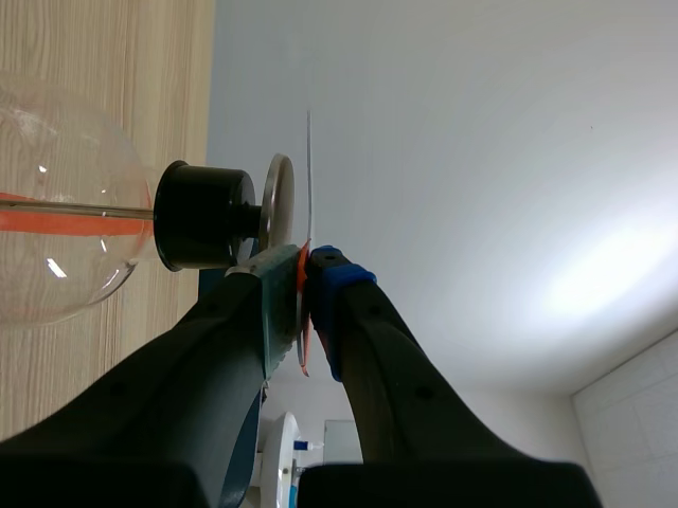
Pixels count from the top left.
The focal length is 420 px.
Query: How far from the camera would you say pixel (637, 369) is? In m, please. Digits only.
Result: 2.09
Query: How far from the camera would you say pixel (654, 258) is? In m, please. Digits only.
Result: 1.50
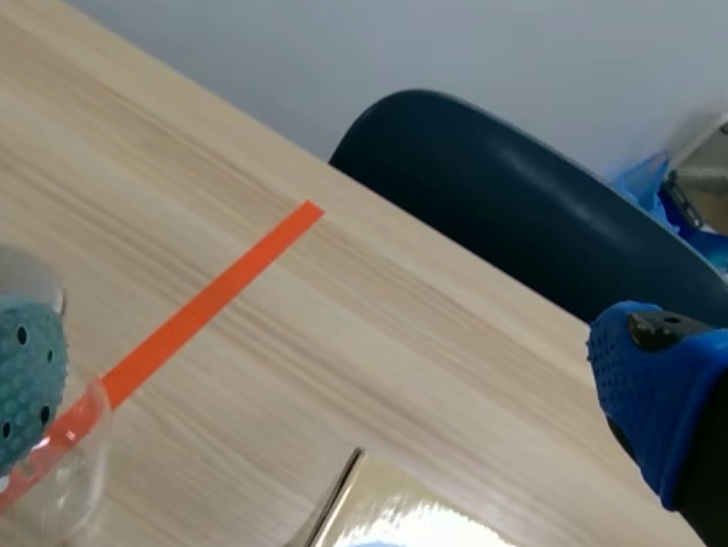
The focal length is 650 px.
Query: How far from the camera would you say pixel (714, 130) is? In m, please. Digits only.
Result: 1.75
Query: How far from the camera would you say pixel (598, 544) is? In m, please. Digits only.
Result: 0.41
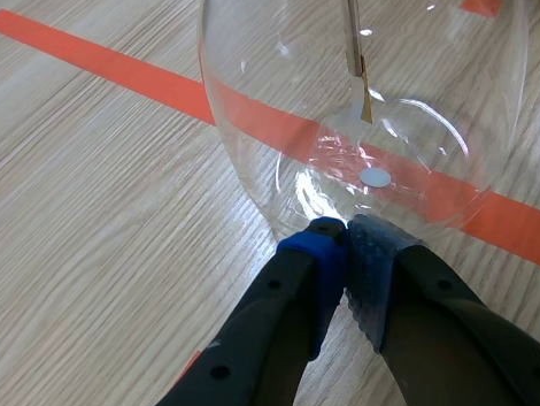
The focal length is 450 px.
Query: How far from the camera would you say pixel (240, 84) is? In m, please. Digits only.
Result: 0.22
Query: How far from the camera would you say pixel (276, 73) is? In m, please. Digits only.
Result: 0.22
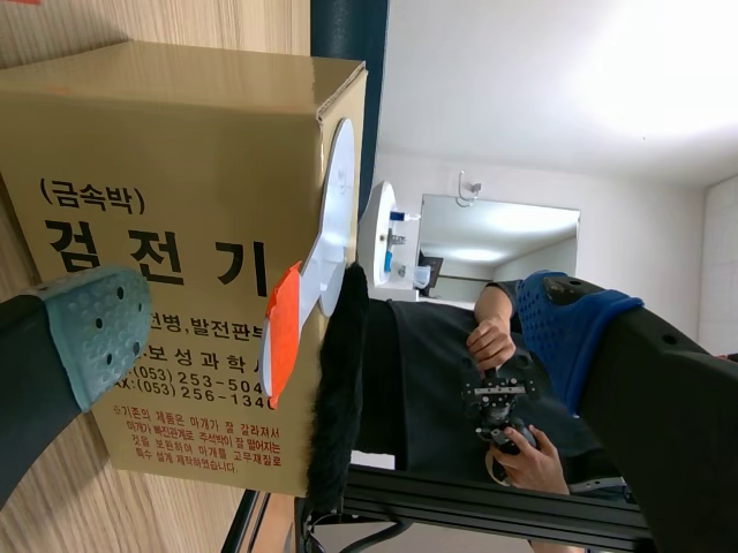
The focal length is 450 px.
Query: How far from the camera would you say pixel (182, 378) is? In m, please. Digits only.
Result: 0.17
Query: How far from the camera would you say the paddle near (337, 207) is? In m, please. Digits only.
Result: 0.14
